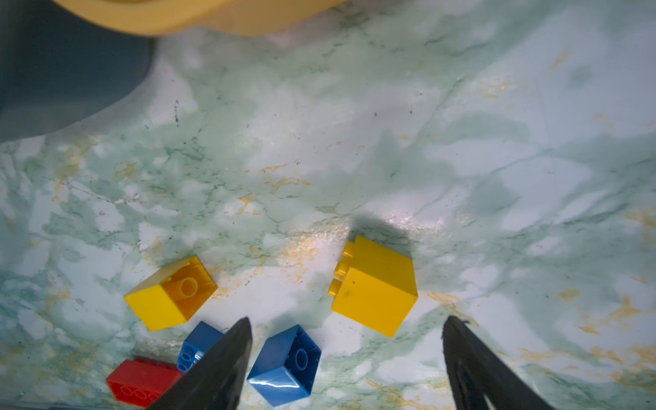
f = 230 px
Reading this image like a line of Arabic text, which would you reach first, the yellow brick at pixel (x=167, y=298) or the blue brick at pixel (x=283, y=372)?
the blue brick

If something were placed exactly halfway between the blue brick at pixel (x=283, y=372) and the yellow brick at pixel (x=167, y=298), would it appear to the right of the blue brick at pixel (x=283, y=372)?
no

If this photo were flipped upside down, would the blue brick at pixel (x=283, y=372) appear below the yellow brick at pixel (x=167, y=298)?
no

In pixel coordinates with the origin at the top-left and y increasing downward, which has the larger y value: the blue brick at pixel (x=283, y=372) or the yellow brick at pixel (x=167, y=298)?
the blue brick

